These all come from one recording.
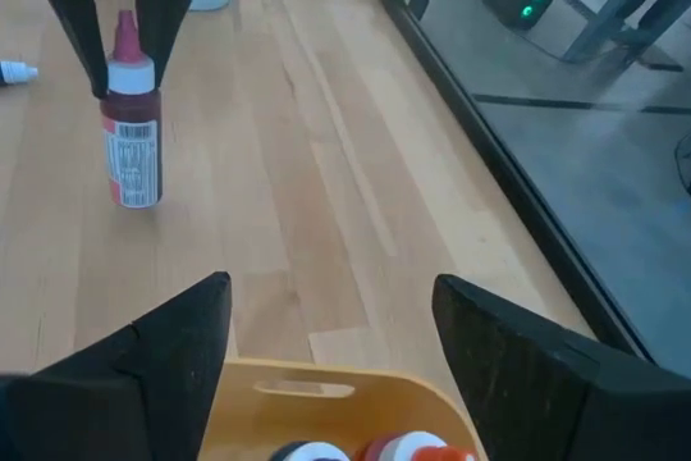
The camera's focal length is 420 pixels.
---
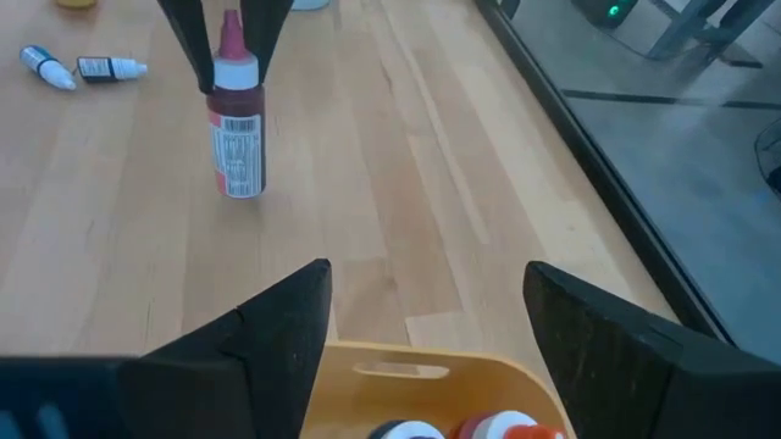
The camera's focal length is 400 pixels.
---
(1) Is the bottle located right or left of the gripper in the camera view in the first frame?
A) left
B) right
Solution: A
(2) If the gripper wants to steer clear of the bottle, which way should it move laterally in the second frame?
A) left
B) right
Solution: B
